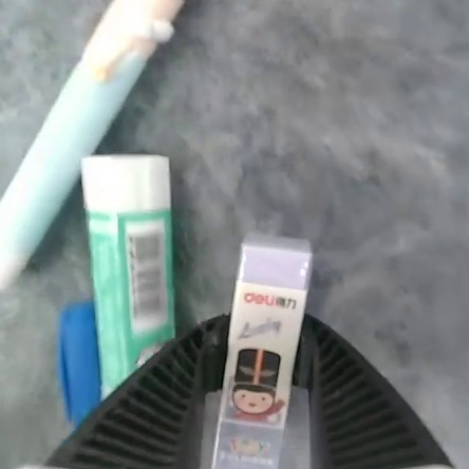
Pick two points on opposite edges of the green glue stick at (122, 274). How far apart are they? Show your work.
True size: about 1.9 cm
Edge pixels: (93, 276), (171, 273)
Size in pixels = sqrt((171 - 93)^2 + (276 - 273)^2) = 78 px
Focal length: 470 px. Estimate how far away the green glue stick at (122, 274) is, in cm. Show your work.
Depth = focal length * true size / size in pixels = 470 * 1.9 / 78 = 11.4 cm
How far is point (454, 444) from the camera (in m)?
0.144
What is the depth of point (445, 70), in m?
0.122
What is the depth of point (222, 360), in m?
0.118
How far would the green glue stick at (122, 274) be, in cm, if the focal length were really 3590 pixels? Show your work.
Depth = focal length * true size / size in pixels = 3590 * 1.9 / 78 = 87.4 cm
